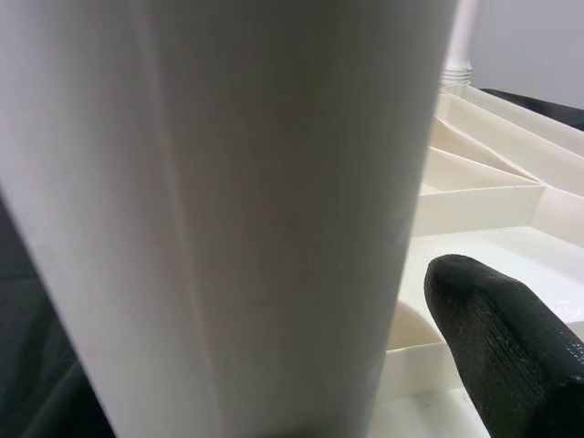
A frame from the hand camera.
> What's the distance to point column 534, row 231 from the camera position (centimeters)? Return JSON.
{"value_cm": 22.1}
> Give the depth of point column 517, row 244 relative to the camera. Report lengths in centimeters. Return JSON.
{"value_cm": 20.9}
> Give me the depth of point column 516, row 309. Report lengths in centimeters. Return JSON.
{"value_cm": 6.4}
